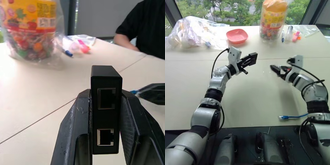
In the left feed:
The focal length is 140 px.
How much larger is the depth of the spot at pixel (121, 69) than that of the spot at pixel (97, 103)?
Answer:
Estimated 33.5 cm.
What's the z-distance of the small black box at pixel (106, 108) from the camera?
Answer:
Roughly 8.3 cm.
What's the straight distance from the spot at pixel (97, 103) over to the small black box at pixel (106, 108)?
Answer:
0.6 cm
Need to know the nearer one: the spot at pixel (84, 46) or the spot at pixel (116, 118).
Answer:
Pretty sure it's the spot at pixel (116, 118).
Depth estimate for the spot at pixel (21, 33), please.
Answer:
Somewhere near 30.9 cm.
